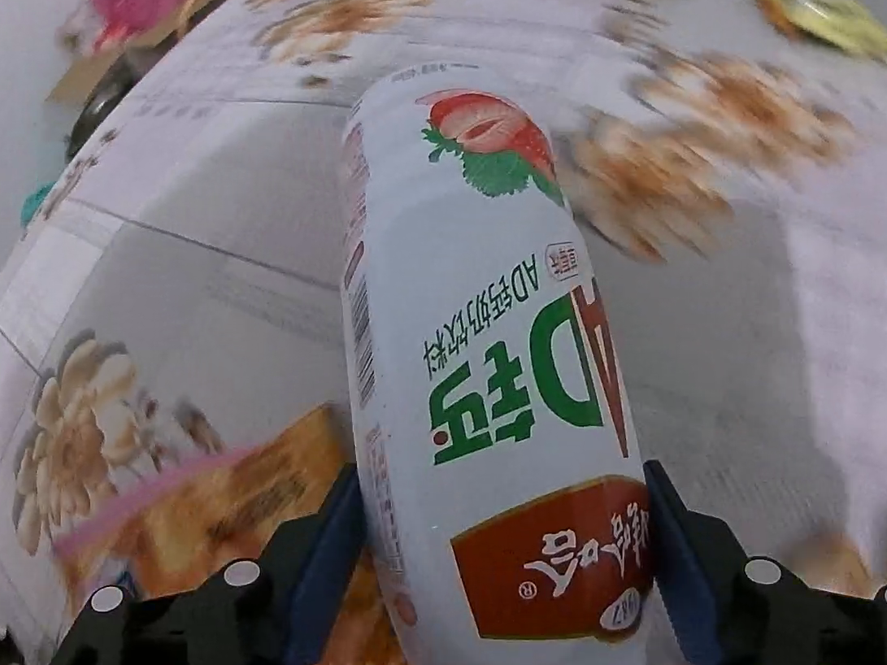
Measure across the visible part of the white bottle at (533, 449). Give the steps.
Physical size ≈ 5.4 cm
Edge pixels: (360, 479), (633, 433)
Apparent size = sqrt((633 - 360)^2 + (479 - 433)^2) = 277 px
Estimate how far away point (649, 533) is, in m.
0.090
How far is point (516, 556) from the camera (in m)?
0.077
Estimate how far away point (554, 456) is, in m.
0.082
